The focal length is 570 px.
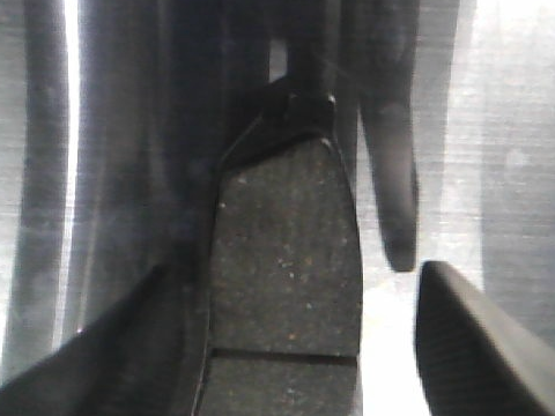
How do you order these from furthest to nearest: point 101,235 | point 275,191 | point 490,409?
point 101,235
point 275,191
point 490,409

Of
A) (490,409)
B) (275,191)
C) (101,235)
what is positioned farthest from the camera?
(101,235)

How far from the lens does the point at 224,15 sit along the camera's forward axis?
124mm

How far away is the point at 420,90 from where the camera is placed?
0.128 m

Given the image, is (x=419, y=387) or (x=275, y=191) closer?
(x=275, y=191)

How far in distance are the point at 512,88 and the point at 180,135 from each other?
3.03 inches

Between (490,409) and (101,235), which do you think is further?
(101,235)

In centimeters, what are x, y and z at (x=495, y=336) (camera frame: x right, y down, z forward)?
(3.4, 2.0, 9.1)

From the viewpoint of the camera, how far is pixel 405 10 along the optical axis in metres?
0.123

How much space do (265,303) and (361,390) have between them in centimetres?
4.6

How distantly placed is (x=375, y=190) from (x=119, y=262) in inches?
2.53

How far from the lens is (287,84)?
0.128 meters

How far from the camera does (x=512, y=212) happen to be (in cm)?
13.7

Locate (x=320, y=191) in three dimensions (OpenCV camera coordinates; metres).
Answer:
(0.009, -0.003, 0.119)

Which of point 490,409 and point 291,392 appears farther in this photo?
point 291,392

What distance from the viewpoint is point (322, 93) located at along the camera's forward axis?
12.8 cm

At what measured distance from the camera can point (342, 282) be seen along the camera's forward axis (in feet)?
0.409

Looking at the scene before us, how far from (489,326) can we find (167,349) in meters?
0.057

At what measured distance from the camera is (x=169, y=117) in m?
0.131

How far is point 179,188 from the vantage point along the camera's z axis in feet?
0.448

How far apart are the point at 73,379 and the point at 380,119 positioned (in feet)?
0.277

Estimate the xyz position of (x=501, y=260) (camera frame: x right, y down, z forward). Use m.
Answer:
(0.055, 0.013, 0.141)

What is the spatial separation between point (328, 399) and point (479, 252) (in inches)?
1.98
